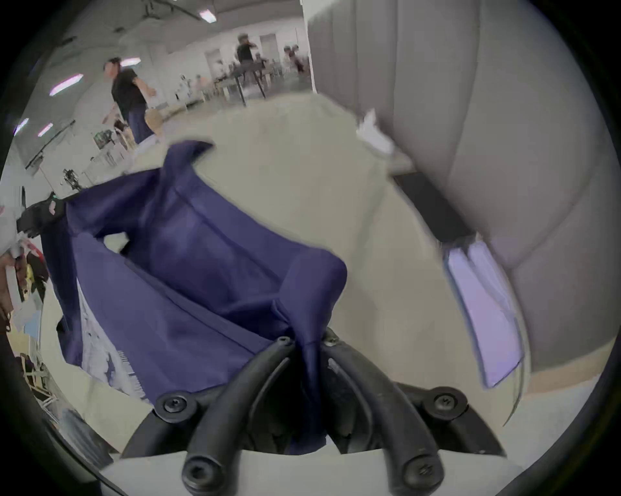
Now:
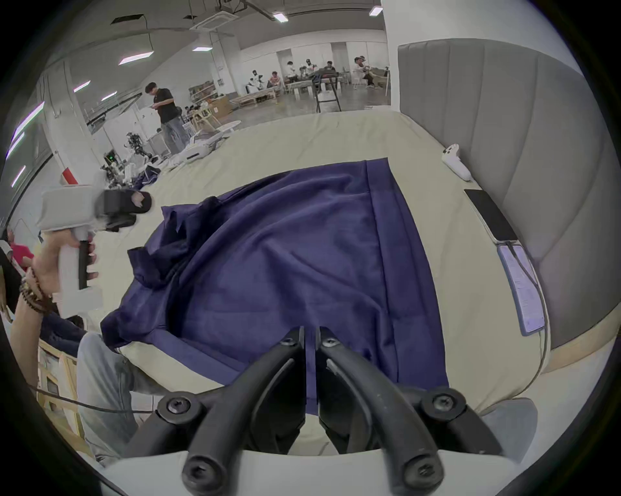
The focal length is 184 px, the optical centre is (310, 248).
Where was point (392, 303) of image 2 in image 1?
hidden
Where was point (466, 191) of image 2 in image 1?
[388, 173]
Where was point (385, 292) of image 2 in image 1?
hidden
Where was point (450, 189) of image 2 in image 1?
[363, 175]
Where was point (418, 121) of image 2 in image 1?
[334, 98]
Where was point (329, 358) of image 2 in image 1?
on the gripper
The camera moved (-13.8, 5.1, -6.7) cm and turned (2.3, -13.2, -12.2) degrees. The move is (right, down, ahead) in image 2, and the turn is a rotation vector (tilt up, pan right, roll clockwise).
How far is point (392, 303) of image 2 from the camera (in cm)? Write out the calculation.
Same point in image 1: hidden, so can't triangulate
Depth by eye ≈ 20.5 cm
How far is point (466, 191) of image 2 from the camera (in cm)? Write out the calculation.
Same point in image 1: (388, 173)
Lens distortion: too large to triangulate
Depth by eye ≈ 29.8 cm
